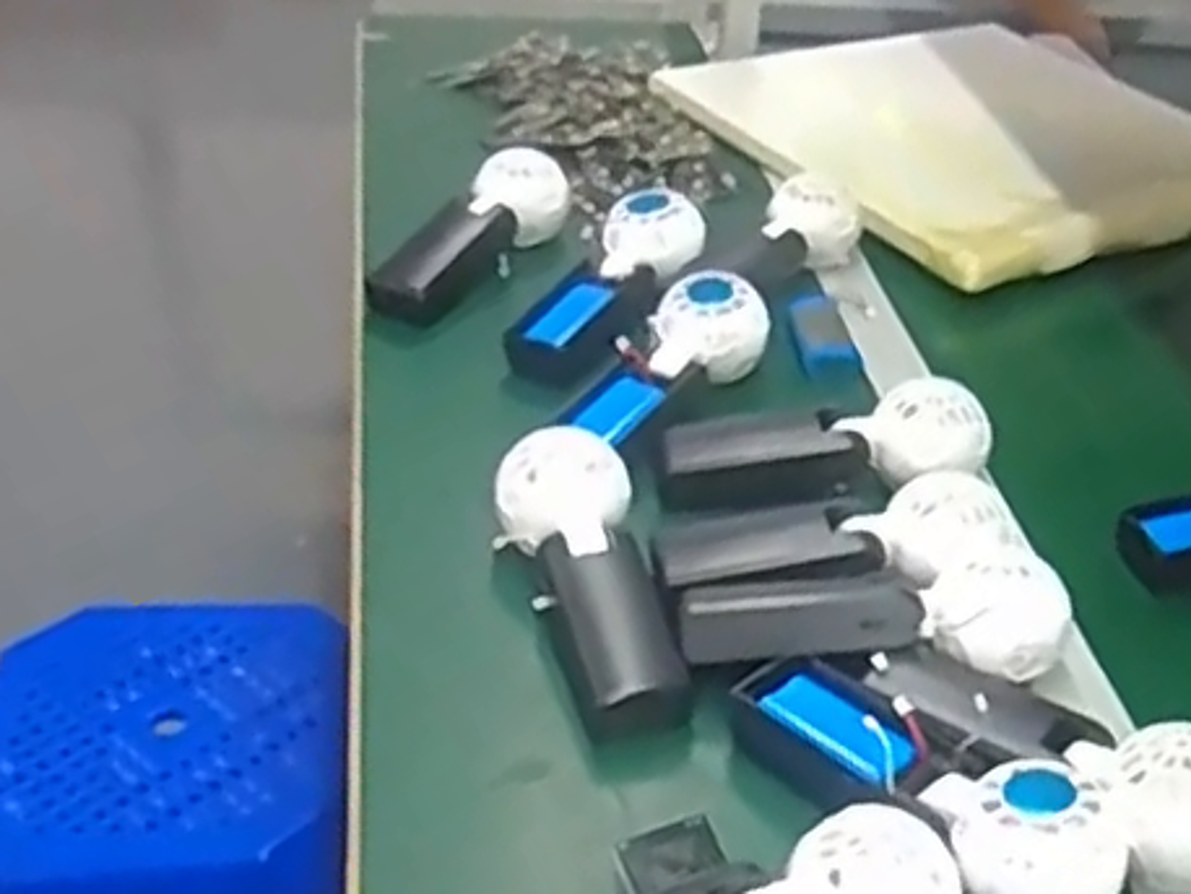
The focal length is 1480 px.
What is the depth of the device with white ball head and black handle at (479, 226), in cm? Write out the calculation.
Opposite edges: (396, 319), (556, 160)
True span ≈ 14.4 cm
Span in the image = √((556 - 396)² + (319 - 160)²) = 226 px
Depth = focal length × true span / span in the image = 1480 × 14.4 / 226 = 94.3 cm
